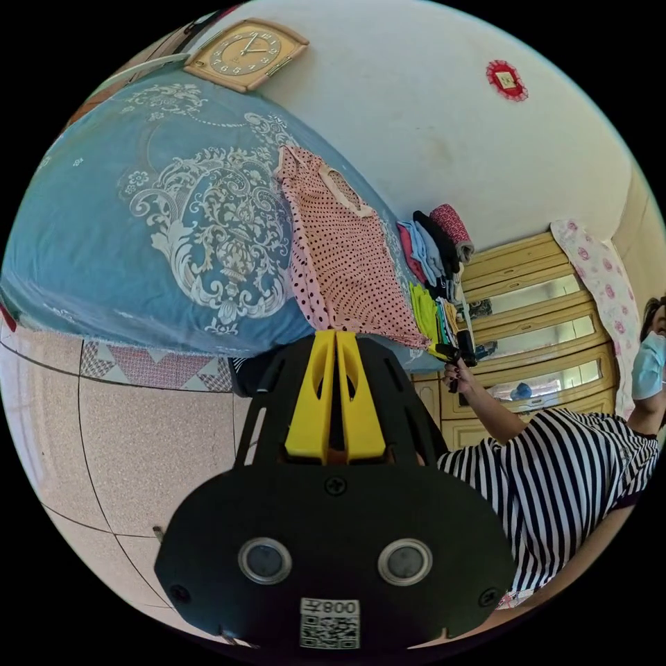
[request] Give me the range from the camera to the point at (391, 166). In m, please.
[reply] 0.767 metres
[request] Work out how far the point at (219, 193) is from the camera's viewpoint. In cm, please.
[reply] 24.0 centimetres
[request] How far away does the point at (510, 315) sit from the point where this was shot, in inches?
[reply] 47.8 inches
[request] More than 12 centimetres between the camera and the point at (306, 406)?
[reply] no
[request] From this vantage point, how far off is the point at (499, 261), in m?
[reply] 1.273 metres
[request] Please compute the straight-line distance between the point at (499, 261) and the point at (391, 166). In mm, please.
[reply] 1267 millimetres
